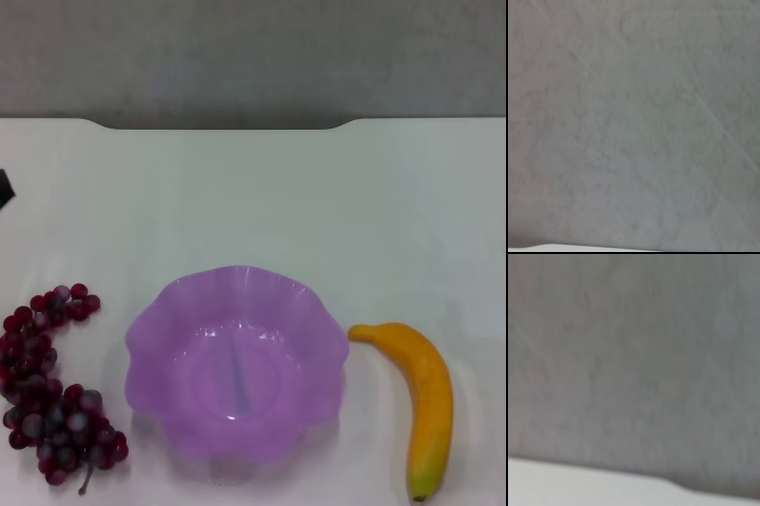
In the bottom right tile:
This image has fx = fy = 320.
[request] How far apart are the surface at (720, 302) and the surface at (539, 496) in real space, point to point?
1: 83 cm 2: 37 cm 3: 55 cm
[reply] 2
[request] What distance separates the grey wall at (637, 359) from the camera?
1: 48 cm 2: 29 cm 3: 79 cm
[reply] 1
[request] Does the camera see the surface at (539, 496) from a shorter distance than the surface at (579, 439)?
1: No 2: Yes
[reply] 2
[request] I'd like the distance from the camera to the surface at (575, 281).
1: 70 cm 2: 107 cm 3: 45 cm 4: 163 cm
[reply] 3
